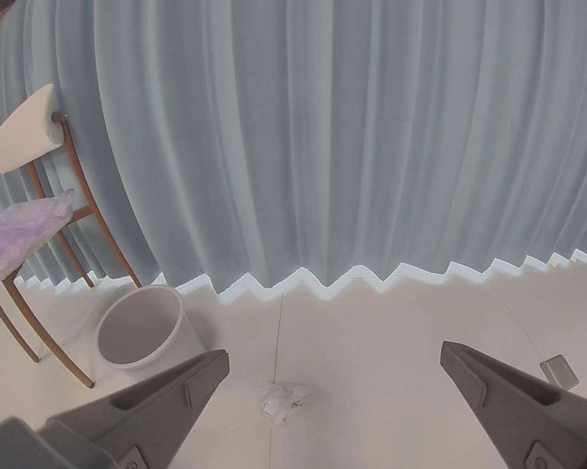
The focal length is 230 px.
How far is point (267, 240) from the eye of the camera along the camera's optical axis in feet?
2.260

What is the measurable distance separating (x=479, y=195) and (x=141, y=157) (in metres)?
1.005

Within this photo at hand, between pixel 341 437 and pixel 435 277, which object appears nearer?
pixel 341 437

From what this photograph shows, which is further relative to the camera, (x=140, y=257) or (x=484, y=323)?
(x=140, y=257)

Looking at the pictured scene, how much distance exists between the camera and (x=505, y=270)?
682 millimetres

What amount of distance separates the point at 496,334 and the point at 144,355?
1.009 m

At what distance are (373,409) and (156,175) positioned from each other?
2.817 feet

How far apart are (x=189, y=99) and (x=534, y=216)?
1.152 metres

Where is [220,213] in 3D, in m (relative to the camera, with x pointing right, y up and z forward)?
(-0.223, 0.063, 0.708)

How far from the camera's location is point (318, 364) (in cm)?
56.1

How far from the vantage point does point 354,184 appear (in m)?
0.606

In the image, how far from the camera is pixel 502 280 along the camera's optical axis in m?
0.648

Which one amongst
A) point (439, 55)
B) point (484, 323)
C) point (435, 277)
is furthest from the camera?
point (435, 277)

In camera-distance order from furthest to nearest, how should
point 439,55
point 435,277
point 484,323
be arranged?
point 435,277 → point 484,323 → point 439,55

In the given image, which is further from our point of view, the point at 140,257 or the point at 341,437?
the point at 140,257

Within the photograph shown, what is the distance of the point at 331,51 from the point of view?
1.312 feet

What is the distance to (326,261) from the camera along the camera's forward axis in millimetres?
690

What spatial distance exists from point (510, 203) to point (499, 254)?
251 millimetres

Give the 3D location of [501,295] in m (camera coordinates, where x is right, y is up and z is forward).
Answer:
(0.724, -0.220, 0.598)

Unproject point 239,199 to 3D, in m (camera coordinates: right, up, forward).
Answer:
(-0.151, 0.096, 0.641)

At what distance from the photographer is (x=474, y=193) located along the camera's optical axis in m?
0.549

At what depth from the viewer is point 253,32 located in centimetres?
41.9

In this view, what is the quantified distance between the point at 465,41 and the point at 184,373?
723mm
